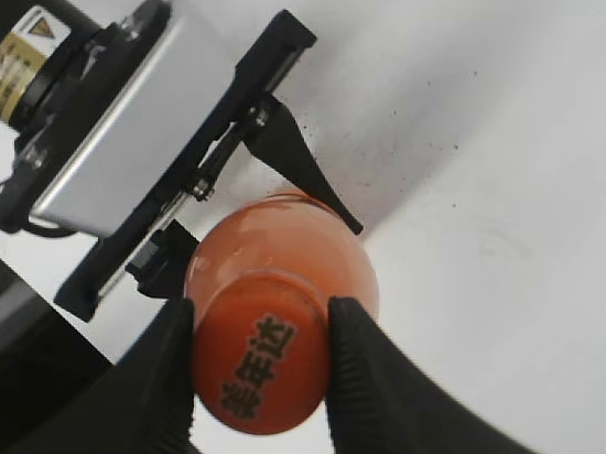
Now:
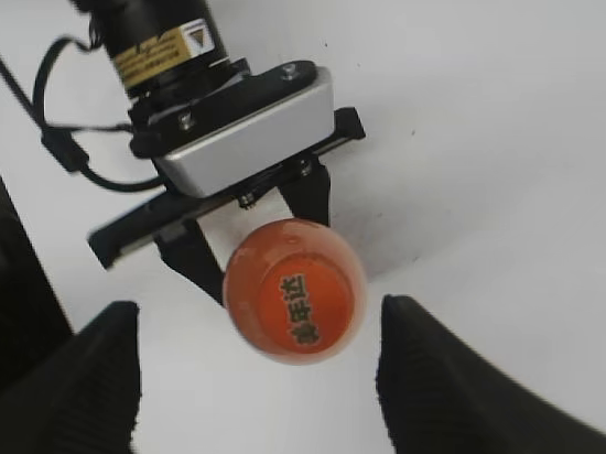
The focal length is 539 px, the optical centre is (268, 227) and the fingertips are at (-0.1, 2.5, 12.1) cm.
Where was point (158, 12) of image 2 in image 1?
out of view
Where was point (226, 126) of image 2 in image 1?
[84, 141]
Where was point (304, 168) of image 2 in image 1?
[258, 116]
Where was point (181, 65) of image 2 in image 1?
[42, 71]
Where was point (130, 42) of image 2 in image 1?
out of view
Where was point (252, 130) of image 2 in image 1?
[119, 129]
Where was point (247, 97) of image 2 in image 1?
[93, 91]
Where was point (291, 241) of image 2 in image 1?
[236, 254]
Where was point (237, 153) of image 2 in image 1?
[125, 159]
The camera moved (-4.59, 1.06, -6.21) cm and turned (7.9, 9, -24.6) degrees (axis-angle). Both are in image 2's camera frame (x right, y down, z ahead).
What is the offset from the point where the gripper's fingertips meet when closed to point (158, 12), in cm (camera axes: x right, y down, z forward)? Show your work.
Match in image 1: out of view, so can't triangulate
Estimated depth ~ 24.9 cm
Right of the camera ~ -5.0 cm
Down from the camera ~ -9.8 cm
Offset = (right, down, depth) - fingertips = (-5.0, -9.8, 24.9) - (-0.1, 2.5, 12.1) = (-4.9, -12.3, 12.8) cm
Is that point where the fingertips would close? no
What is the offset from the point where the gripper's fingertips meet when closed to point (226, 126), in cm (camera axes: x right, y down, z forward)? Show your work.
Match in image 1: (84, 141)
Lens distortion: small
With the camera's turn undone = (84, 141) rotated by (-7.9, -9, 24.6) degrees = (32, 121)
Disparity in x = 32 - 226 = -194 px
Pixels from centre = 32 - 268 = -236 px
Depth = (focal length * move right - pixels from centre * move ahead) / disparity = (539 * (-4.59) - (-236) * (-6.21)) / (-194) = (-2474.01 - 1465.56) / (-194) = -3939.57 / (-194) = 20.3 cm
Right of the camera = (x - centre x) * depth / focal length = (226 - 268) * 20.3 / 539 = -1.6 cm
Down from the camera = (y - centre y) * depth / focal length = (126 - 227) * 20.3 / 539 = -3.8 cm
Offset = (right, down, depth) - fingertips = (-1.6, -3.8, 20.3) - (-0.1, 2.5, 12.1) = (-1.5, -6.3, 8.2) cm
Is that point where the fingertips would close? no
